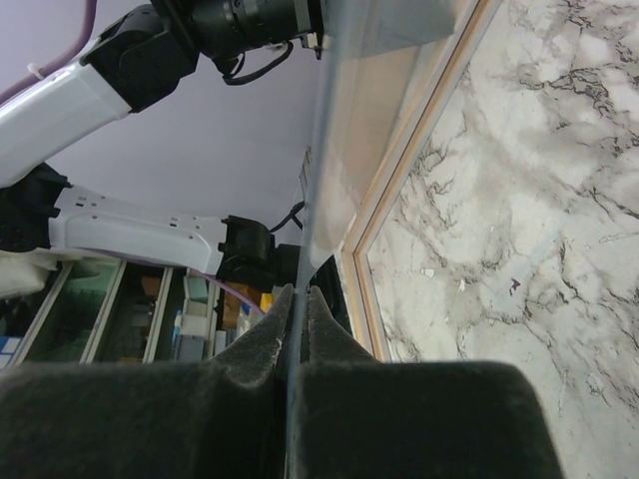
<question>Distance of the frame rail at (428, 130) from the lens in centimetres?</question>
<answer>32.2 centimetres.</answer>
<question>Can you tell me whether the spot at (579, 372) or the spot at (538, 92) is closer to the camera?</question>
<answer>The spot at (579, 372).</answer>
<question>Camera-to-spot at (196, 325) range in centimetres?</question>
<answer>252.7 centimetres.</answer>
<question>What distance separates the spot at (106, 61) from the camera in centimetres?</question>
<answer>31.3 centimetres.</answer>
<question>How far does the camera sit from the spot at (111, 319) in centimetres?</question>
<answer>241.8 centimetres.</answer>
